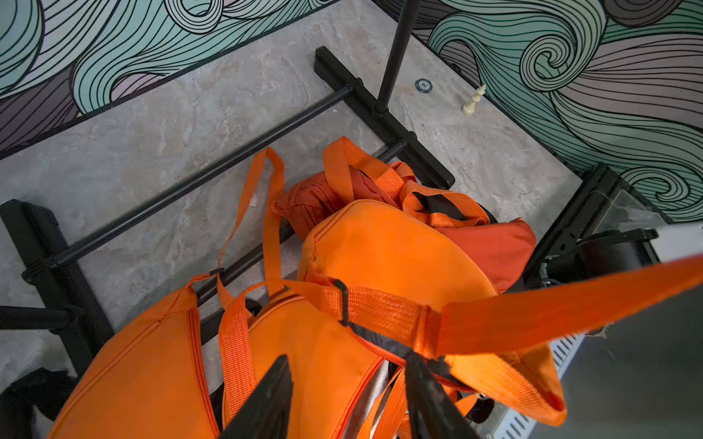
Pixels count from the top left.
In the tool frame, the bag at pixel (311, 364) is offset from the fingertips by 1.6 inches left, 6.9 inches down and 4.8 inches forward.
